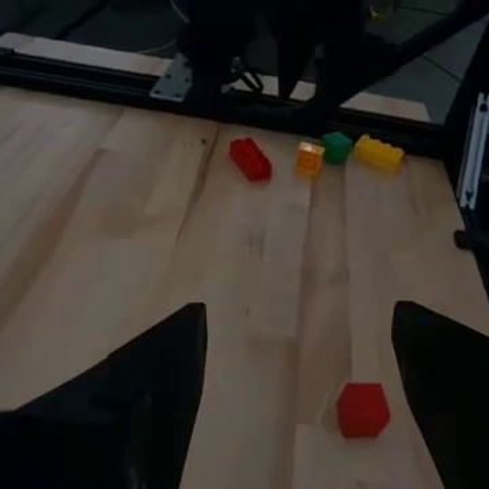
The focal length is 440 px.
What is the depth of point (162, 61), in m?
0.767
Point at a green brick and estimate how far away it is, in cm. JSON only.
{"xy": [337, 143], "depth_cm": 59.5}
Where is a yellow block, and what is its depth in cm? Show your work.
Location: (376, 154)
Edge pixels: (356, 144), (401, 162)
Size in the image = sqrt((401 - 356)^2 + (162 - 144)^2) = 48 px
Real size: about 6.7 cm
Distance from the camera = focal length * real size / size in the image = 440 * 6.7 / 48 = 61.4 cm
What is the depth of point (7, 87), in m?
0.651
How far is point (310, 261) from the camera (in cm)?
46.9
